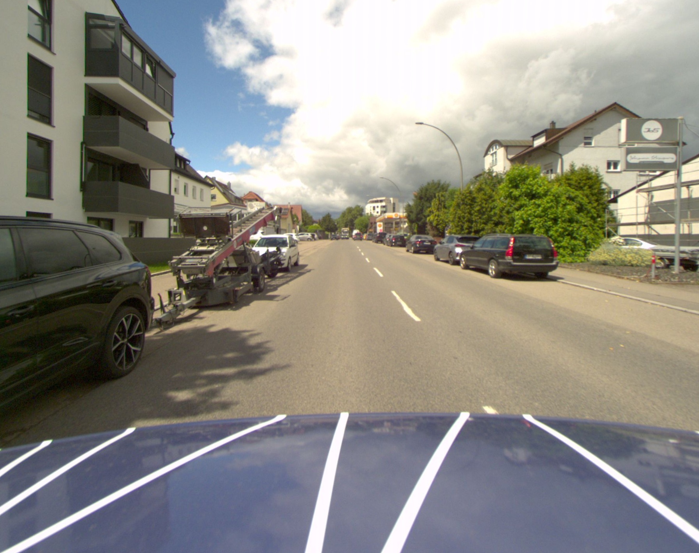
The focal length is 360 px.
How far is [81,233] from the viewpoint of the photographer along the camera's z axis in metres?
14.9

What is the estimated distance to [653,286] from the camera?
10.5 metres

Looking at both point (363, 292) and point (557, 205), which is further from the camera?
point (557, 205)

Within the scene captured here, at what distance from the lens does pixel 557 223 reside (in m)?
15.9

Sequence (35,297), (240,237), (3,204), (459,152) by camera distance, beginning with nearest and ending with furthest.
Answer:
(35,297)
(240,237)
(3,204)
(459,152)

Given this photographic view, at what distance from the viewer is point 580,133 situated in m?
32.5

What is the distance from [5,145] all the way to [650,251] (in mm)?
24623

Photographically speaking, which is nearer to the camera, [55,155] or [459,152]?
[55,155]

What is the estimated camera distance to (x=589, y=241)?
1578 centimetres

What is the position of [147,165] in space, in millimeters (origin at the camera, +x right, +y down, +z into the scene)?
(-10579, -5867, 18019)

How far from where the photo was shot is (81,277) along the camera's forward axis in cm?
356

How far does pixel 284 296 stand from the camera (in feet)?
31.7

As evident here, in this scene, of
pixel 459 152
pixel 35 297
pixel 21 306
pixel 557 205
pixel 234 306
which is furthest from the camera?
pixel 459 152

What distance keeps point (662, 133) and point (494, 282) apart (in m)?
6.89

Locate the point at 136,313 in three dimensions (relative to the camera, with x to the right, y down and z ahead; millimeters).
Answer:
(-2524, 414, 4284)

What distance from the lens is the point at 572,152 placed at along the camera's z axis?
3268 centimetres

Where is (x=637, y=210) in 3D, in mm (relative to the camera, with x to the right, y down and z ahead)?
(18706, -4317, 22979)

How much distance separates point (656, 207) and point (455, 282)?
61.4 ft

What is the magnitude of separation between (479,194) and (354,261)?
12.8m

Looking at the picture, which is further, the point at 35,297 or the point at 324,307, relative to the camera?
the point at 324,307

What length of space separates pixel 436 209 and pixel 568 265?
2189 centimetres

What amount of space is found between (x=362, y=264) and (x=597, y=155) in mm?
29480

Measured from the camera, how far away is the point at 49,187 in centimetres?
1305
